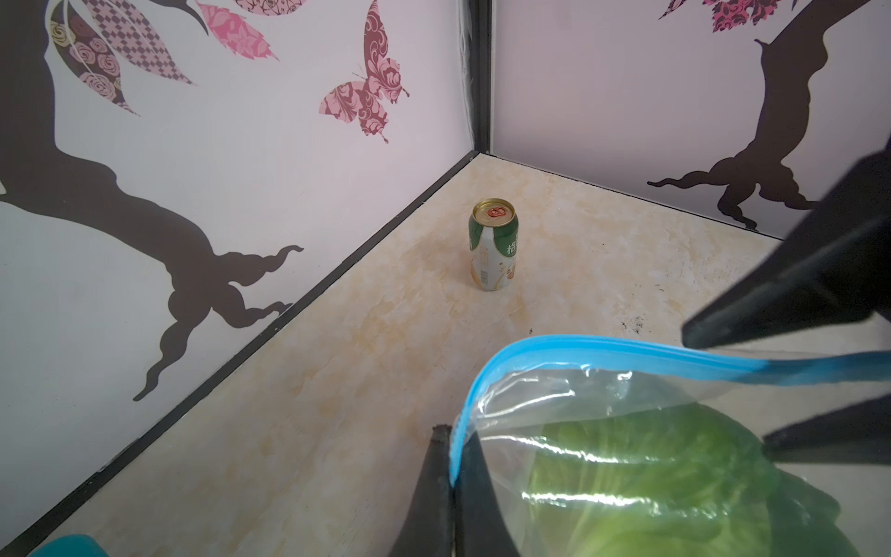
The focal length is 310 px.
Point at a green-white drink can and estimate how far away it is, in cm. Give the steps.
Position in the image: (493, 225)
Opposite edges: (493, 198), (493, 289)
Apparent size = 289 − 198 = 91 px
Actual size ≈ 12.0 cm
Distance = focal length × actual size ÷ apparent size = 310 × 12.0 ÷ 91 = 40.9 cm
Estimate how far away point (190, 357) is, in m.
0.404
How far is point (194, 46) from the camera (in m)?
0.315
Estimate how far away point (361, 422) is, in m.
0.354
